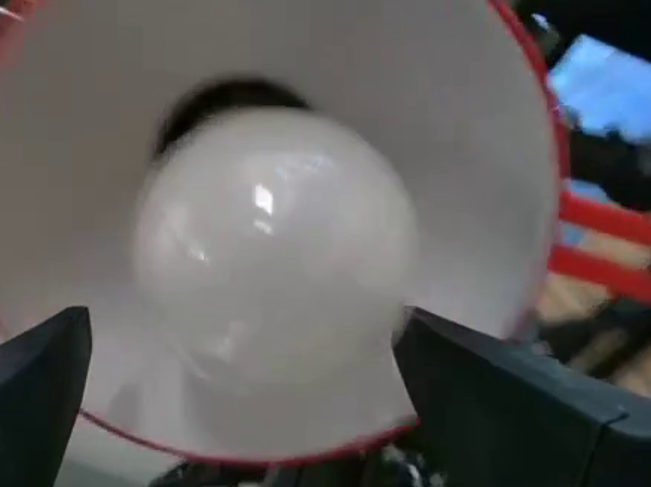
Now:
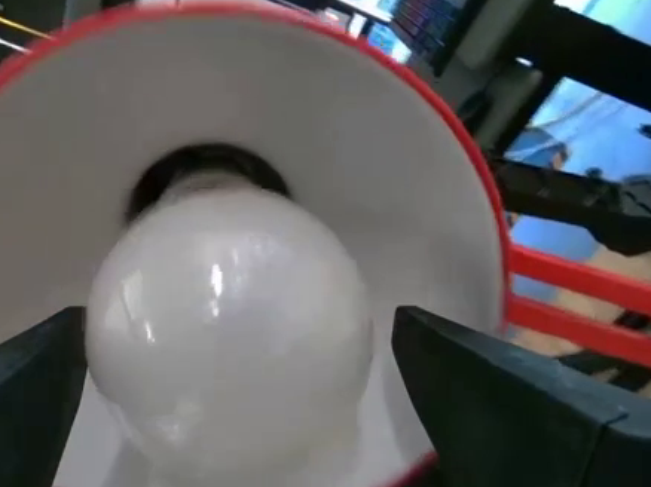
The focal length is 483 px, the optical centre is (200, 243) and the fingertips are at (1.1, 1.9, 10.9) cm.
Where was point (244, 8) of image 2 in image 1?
out of view
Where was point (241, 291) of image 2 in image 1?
[290, 208]
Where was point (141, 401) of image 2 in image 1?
[189, 322]
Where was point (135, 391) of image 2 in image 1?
[184, 312]
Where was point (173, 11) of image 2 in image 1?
out of view
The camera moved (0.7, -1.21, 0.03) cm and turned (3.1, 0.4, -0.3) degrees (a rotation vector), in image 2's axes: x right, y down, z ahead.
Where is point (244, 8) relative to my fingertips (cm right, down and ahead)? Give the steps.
Match in image 1: out of view, so can't triangulate
Estimated depth ≈ 9.9 cm
Right of the camera = (x − centre x) × depth / focal length = (244 − 200) × 9.9 / 483 = 0.9 cm
Down from the camera = (y − centre y) × depth / focal length = (8 − 243) × 9.9 / 483 = -4.8 cm
Offset = (right, down, depth) − fingertips = (0.9, -4.8, 9.9) − (1.1, 1.9, 10.9) = (-0.2, -6.7, -1.0) cm
Is that point where the fingertips would close? no
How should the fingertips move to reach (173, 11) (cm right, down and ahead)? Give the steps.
Match in image 1: out of view, so can't triangulate
Estimated depth ≈ 10.0 cm
Right of the camera = (x − centre x) × depth / focal length = (173 − 200) × 10.0 / 483 = -0.6 cm
Down from the camera = (y − centre y) × depth / focal length = (11 − 243) × 10.0 / 483 = -4.8 cm
Offset = (right, down, depth) − fingertips = (-0.6, -4.8, 10.0) − (1.1, 1.9, 10.9) = (-1.7, -6.7, -0.9) cm
Is that point where the fingertips would close? no
